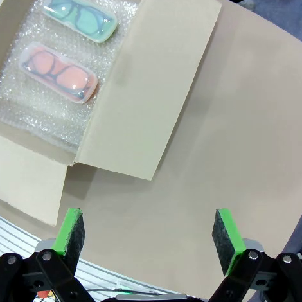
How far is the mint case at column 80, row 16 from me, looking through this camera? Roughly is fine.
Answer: 14 in
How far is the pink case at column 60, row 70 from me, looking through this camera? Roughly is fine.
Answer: 15 in
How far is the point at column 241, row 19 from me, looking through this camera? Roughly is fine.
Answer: 15 in
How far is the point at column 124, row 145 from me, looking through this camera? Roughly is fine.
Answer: 13 in
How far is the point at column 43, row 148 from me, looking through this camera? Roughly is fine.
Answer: 13 in
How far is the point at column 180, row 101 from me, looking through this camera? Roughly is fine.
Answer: 14 in
